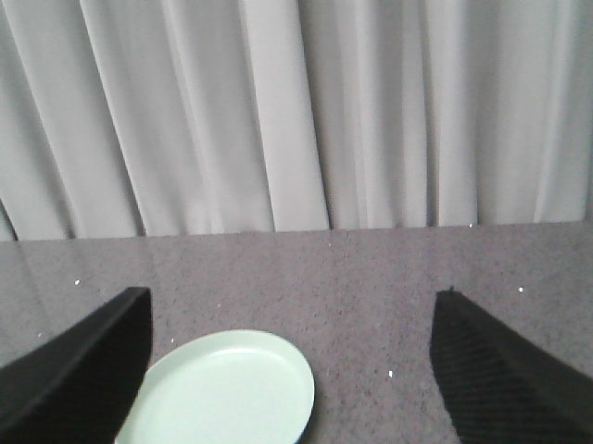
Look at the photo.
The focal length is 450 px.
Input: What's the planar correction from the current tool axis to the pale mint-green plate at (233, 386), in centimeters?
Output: It's 6.1 cm left and 27.7 cm down.
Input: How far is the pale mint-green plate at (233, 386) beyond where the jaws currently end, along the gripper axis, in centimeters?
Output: 27.6 cm ahead.
